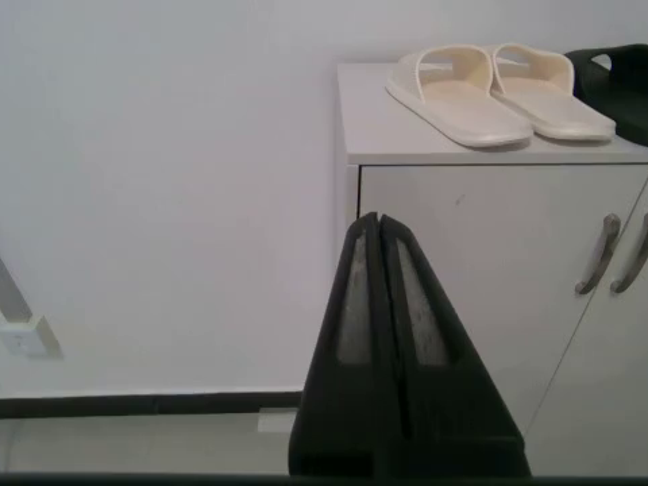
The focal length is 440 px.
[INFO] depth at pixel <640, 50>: 458 millimeters
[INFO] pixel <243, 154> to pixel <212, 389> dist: 606 millimeters
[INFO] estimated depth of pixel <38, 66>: 630 millimeters
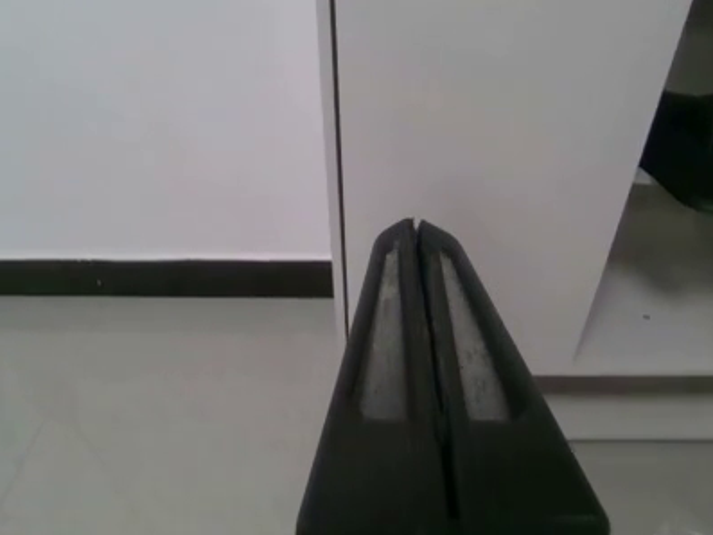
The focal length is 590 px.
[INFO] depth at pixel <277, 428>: 823 millimeters
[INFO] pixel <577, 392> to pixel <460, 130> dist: 508 millimeters
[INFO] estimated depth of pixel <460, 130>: 495 millimeters
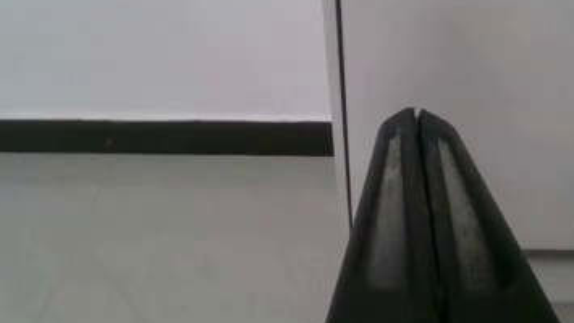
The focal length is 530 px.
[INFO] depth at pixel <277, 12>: 737 millimeters
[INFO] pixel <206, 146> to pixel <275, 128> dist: 128 millimeters
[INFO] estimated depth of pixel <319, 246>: 809 millimeters
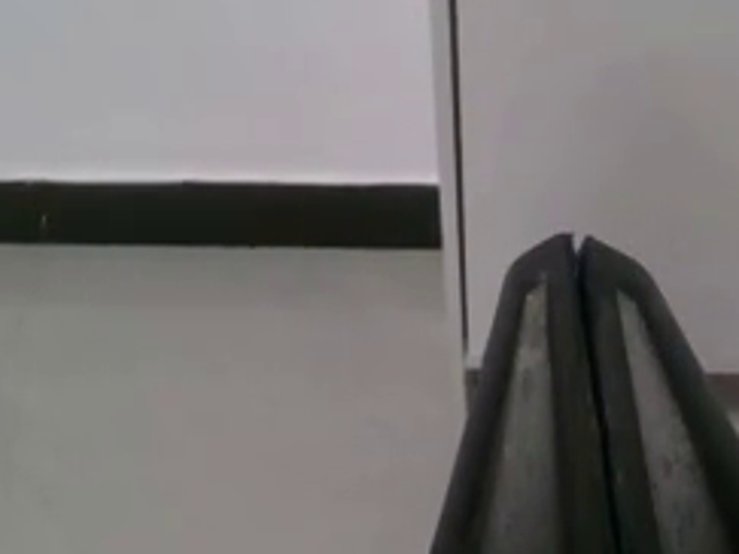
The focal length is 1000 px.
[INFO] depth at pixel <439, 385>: 885 millimeters
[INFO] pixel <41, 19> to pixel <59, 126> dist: 106 millimeters
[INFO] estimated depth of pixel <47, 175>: 1000 millimeters
